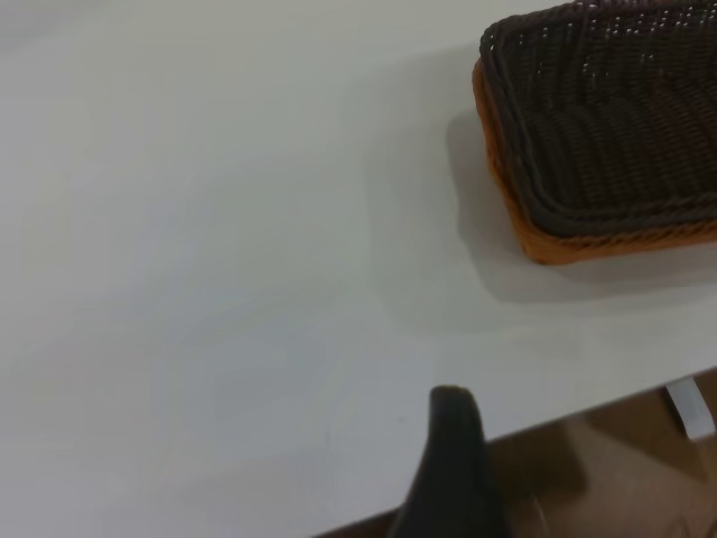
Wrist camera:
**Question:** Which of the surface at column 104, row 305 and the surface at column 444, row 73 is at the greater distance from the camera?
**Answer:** The surface at column 444, row 73

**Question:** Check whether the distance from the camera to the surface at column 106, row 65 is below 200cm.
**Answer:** Yes

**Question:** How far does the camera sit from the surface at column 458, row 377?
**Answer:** 55.8cm

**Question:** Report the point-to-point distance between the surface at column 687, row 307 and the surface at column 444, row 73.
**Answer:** 31.5cm

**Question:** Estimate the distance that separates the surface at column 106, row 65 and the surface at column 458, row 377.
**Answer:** 44.6cm

